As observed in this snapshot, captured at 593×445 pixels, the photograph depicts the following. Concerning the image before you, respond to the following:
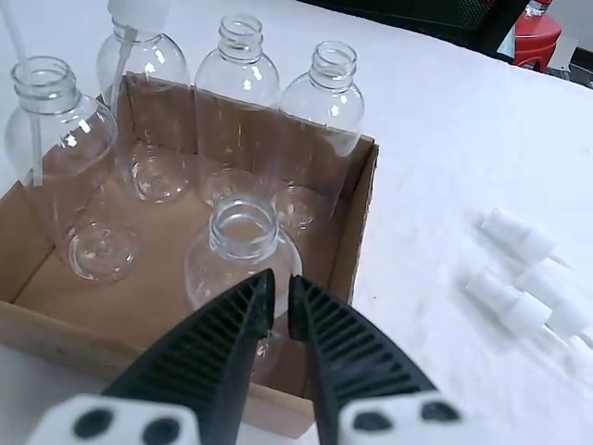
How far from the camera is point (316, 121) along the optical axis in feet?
0.67

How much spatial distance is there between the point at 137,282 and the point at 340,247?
0.12 meters

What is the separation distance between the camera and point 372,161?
9.55 inches

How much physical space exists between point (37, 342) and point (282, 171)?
15.0cm

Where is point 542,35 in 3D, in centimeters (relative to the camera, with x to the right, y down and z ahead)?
(68.6, -54.2, 121.2)

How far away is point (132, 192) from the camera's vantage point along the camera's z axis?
10.48 inches

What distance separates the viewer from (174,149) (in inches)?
10.72

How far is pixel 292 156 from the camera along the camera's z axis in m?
0.24

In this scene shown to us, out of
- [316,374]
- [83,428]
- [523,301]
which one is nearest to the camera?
[83,428]

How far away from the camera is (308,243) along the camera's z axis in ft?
0.87

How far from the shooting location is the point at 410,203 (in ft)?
0.98

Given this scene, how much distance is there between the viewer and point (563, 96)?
41.3cm

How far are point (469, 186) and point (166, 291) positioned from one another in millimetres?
229

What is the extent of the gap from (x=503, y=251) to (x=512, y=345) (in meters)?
0.07

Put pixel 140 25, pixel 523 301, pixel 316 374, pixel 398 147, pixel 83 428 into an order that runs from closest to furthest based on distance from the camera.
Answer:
pixel 83 428 < pixel 316 374 < pixel 140 25 < pixel 523 301 < pixel 398 147

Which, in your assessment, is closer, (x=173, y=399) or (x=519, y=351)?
(x=173, y=399)

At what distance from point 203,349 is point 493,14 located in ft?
2.10

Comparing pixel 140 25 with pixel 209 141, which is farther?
pixel 209 141

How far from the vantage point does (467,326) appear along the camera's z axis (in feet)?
0.81

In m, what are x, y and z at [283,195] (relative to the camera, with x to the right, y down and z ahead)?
(-0.015, -0.018, 0.272)

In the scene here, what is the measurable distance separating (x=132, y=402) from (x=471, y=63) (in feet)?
1.45

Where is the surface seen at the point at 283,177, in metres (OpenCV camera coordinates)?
(-0.013, -0.028, 0.258)

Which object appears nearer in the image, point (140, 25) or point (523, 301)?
point (140, 25)
